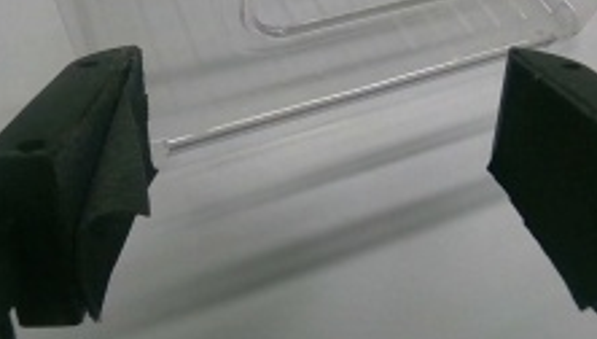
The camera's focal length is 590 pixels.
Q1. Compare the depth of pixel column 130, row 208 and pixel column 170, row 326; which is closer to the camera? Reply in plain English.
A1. Of pixel column 170, row 326 and pixel column 130, row 208, the one nearer the lens is pixel column 130, row 208.

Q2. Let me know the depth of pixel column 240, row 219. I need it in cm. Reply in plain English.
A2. From the viewpoint of this photo, pixel column 240, row 219 is 14.9 centimeters away.

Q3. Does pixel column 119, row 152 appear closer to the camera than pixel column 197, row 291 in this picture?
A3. yes

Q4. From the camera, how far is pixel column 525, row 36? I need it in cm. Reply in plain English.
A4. The depth at pixel column 525, row 36 is 18.6 centimeters.

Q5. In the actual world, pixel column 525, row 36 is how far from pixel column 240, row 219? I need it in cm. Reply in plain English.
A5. Taking depth into account, pixel column 525, row 36 and pixel column 240, row 219 are 11.1 centimeters apart.

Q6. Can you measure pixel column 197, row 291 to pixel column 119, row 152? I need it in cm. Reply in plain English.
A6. The segment joining pixel column 197, row 291 and pixel column 119, row 152 has a length of 5.7 centimeters.

